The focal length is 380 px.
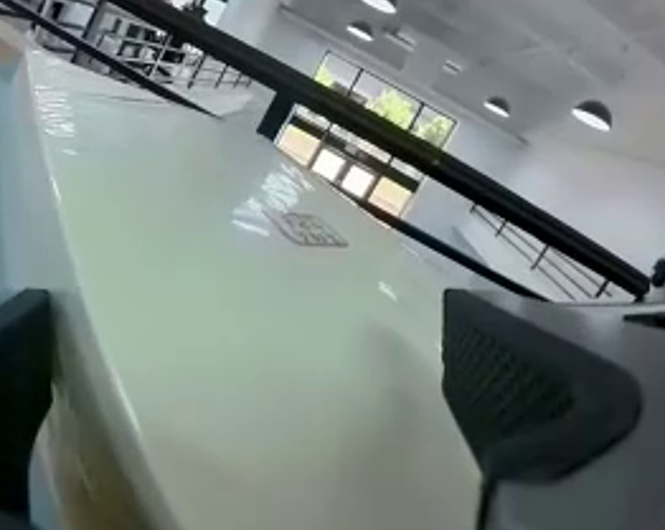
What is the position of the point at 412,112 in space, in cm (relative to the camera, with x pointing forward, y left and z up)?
(652.2, -150.4, 261.3)

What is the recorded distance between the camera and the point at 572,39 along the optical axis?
4235mm

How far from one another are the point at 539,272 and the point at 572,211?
1069 mm

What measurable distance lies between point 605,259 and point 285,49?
244.55 inches

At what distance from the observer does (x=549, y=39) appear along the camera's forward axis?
4487 mm

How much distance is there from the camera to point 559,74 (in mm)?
5209

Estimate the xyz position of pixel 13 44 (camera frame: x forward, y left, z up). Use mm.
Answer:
(598, 745, 463)

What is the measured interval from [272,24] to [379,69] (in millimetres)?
2098

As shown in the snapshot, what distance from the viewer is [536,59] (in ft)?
16.783

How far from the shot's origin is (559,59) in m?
4.838

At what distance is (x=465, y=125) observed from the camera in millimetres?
6734

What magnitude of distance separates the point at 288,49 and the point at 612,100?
17.768ft

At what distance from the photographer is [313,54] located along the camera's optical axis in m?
5.932

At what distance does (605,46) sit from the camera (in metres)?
4.041

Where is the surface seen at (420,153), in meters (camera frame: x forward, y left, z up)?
(0.927, -0.221, 0.263)

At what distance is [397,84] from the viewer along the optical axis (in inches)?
249.43

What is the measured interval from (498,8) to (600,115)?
6.424 feet
